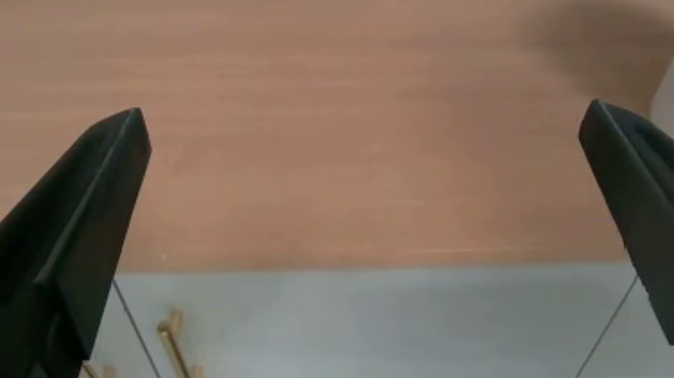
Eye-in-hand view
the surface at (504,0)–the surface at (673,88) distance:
23.6 centimetres
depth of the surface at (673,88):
45.0 centimetres
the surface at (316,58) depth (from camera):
55.6 centimetres
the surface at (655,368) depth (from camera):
60.7 centimetres
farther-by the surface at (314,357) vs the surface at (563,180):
7.4 centimetres
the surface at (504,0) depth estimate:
63.1 centimetres
